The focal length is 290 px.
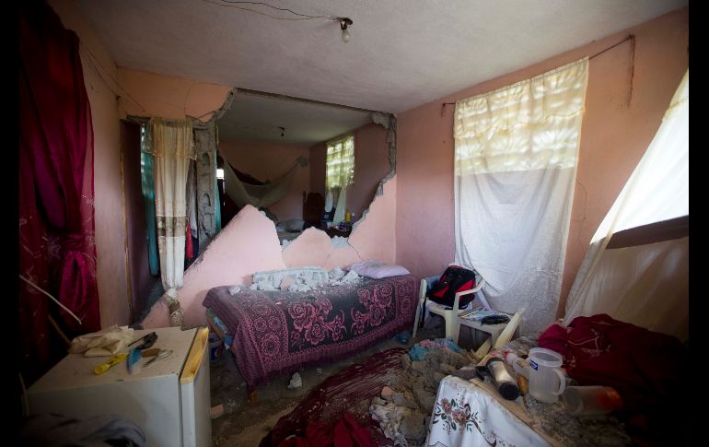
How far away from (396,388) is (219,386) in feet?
4.24

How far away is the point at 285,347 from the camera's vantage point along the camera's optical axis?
215 centimetres

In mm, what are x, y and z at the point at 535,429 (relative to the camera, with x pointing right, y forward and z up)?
(623, 989, -710)

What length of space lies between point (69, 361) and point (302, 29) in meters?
2.06

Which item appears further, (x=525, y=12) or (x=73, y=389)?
(x=525, y=12)

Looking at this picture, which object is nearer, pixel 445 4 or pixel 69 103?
pixel 69 103

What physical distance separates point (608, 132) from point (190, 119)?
130 inches

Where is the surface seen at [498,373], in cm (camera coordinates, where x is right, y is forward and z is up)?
(60, 120, -63)

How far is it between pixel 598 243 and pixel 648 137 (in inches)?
28.4

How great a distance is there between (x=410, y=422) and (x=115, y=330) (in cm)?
153

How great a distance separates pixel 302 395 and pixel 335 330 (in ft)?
1.72

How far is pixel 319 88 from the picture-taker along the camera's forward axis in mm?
2846

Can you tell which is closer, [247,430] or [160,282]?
[247,430]

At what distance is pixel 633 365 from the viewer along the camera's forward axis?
1.07 metres

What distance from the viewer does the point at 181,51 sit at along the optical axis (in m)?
2.11

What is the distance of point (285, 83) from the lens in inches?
107

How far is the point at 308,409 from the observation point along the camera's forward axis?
6.01ft

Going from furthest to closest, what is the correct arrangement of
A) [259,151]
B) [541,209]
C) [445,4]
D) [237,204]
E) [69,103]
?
[259,151] → [237,204] → [541,209] → [445,4] → [69,103]

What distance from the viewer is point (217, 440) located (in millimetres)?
1643

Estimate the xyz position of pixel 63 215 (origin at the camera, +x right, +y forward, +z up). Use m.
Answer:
(-1.16, 1.15, 0.03)

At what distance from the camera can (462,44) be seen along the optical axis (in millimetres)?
2010

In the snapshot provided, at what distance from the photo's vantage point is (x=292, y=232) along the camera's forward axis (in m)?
3.67

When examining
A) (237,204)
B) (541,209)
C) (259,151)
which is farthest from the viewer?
(259,151)
